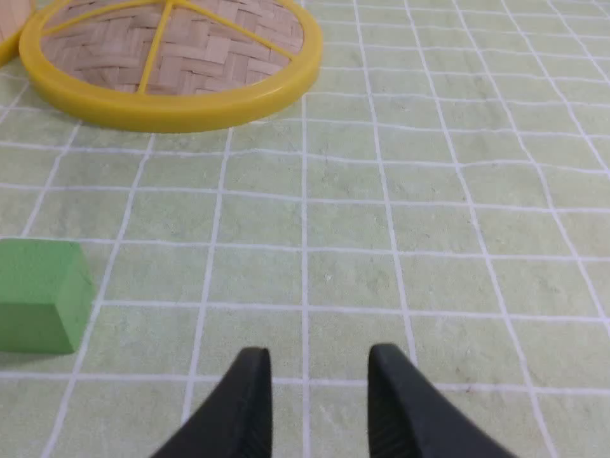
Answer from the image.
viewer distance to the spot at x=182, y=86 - 15.2 inches.
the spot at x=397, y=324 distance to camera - 10.9 inches.
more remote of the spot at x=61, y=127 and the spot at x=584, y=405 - The spot at x=61, y=127.
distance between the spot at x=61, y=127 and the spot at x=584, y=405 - 13.4 inches.
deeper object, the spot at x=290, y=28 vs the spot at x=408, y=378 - The spot at x=290, y=28.
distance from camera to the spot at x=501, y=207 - 13.7 inches.
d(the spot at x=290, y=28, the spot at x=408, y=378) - 16.0 inches.
